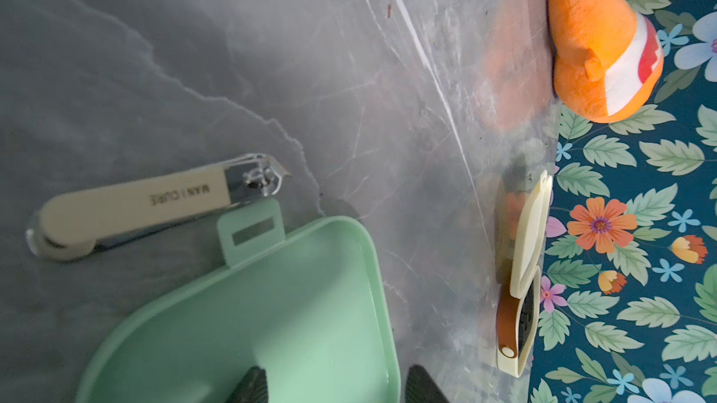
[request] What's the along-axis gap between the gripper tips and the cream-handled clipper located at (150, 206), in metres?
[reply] Roughly 0.005m.
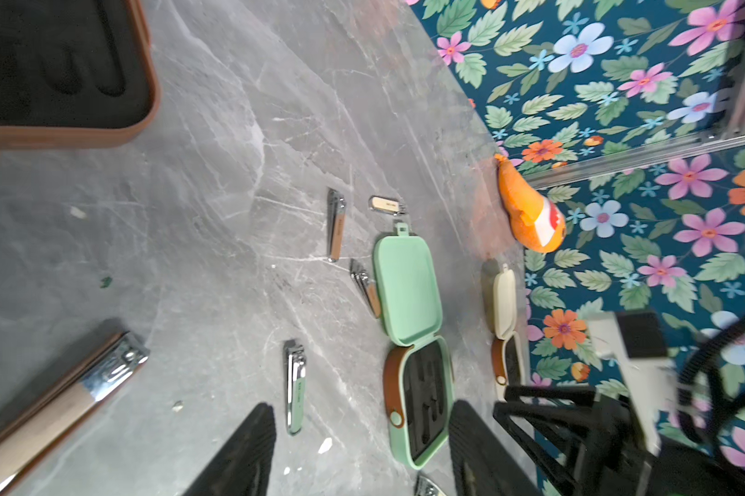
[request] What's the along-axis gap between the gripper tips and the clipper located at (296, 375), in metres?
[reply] Roughly 0.094m.
